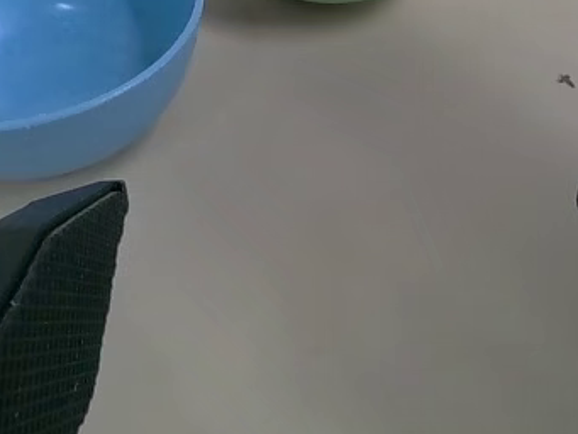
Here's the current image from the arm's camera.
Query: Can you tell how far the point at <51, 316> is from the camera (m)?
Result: 0.075 metres
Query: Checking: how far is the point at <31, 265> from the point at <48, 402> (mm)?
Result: 15 millimetres
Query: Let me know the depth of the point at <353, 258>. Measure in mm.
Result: 224 millimetres
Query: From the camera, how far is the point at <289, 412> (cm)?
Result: 19.2 centimetres
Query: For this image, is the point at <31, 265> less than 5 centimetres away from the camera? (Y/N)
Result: N
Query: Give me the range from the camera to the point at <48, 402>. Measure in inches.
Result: 2.9 inches
